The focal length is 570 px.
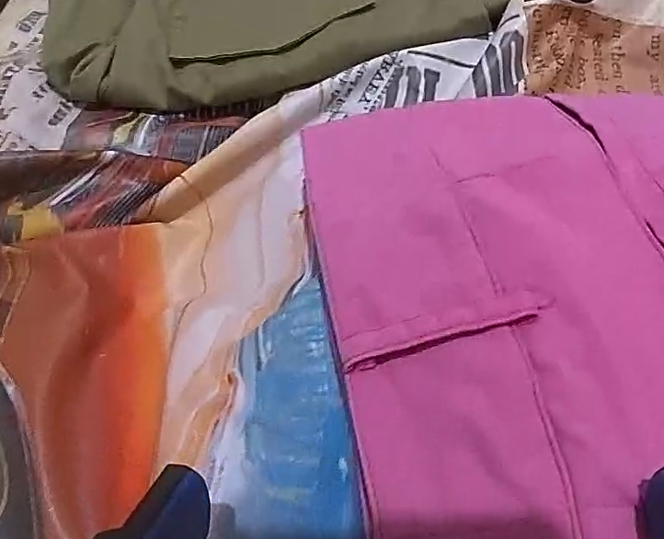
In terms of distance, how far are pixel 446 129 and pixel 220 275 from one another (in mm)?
115

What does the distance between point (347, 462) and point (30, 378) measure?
5.59 inches

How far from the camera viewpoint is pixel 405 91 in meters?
0.267

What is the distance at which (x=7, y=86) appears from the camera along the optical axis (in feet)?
0.966

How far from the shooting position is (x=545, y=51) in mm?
250

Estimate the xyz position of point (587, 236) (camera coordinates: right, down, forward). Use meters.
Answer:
(0.070, -0.010, 0.145)

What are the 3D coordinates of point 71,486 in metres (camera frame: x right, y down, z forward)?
(-0.103, 0.079, 0.189)

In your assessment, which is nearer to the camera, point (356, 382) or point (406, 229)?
point (356, 382)

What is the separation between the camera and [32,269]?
0.776 feet

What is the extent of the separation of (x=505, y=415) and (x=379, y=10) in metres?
0.243

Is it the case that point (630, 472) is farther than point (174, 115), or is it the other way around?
point (174, 115)

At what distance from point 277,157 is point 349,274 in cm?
12.8

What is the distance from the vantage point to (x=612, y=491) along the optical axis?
0.101 m

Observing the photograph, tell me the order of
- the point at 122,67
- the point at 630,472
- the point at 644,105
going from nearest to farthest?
the point at 630,472 → the point at 644,105 → the point at 122,67

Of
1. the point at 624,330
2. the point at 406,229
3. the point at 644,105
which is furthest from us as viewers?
the point at 644,105

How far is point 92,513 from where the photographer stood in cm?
18.7

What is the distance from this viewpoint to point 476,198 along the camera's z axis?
161 mm

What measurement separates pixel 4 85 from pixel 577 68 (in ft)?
1.079

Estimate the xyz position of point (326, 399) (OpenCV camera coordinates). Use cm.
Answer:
(-0.2, 3.9, 16.6)

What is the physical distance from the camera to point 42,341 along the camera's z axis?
21.7 centimetres

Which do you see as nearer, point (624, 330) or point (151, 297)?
point (624, 330)

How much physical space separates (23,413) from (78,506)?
4.4 cm

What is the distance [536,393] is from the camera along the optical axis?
11.8 cm
